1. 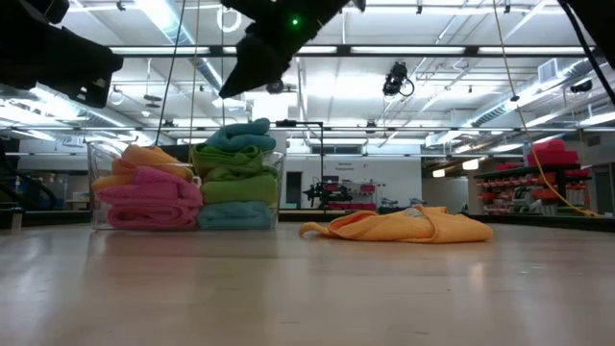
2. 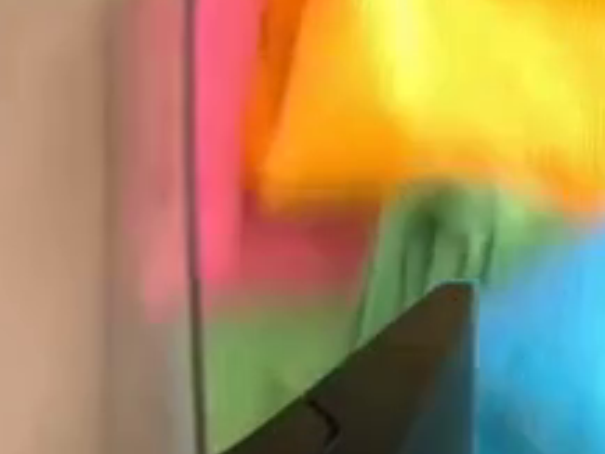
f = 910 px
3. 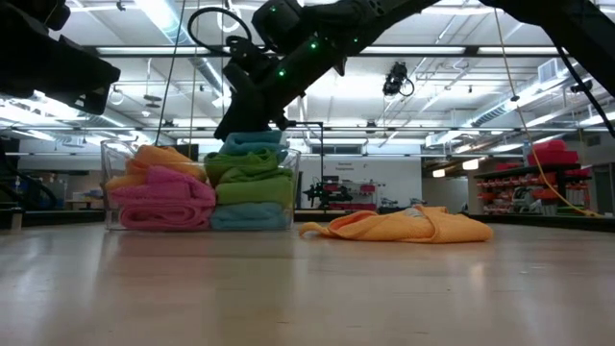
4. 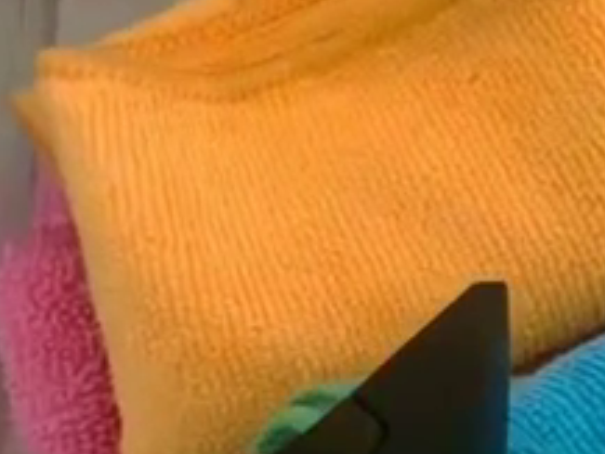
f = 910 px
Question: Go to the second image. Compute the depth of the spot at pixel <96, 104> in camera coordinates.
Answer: 28.2 cm

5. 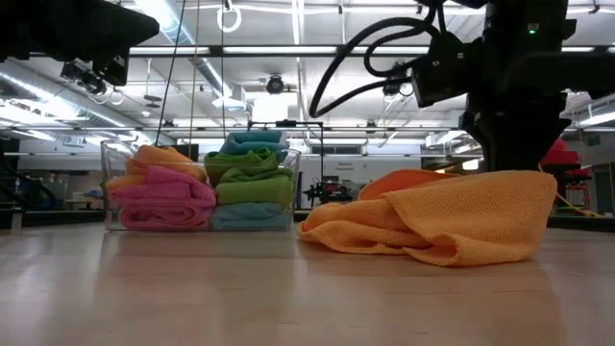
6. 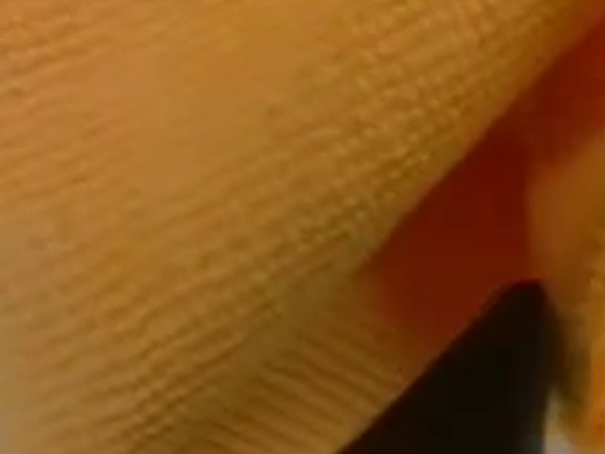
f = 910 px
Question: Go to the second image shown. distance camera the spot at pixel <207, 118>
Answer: 21.9 cm

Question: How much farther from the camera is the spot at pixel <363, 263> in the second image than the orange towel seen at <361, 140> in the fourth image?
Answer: 4.3 cm

